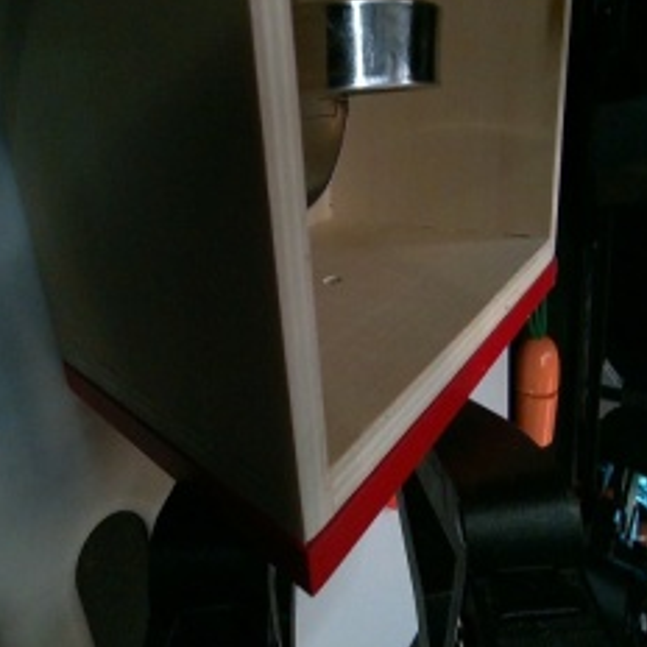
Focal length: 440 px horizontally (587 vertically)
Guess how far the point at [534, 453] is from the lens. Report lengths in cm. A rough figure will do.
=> About 8cm.
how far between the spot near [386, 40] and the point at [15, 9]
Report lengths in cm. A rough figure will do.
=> About 7cm.
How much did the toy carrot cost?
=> Can't tell from the photo.
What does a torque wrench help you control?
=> It helps you control how tightly a bolt or nut is turned.
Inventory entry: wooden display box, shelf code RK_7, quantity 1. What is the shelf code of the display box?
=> RK_7
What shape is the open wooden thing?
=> It is boxy, with flat sides and straight edges.
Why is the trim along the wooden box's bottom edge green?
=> It isn't green; it's red.
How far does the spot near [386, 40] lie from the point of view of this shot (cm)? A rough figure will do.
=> About 9cm.
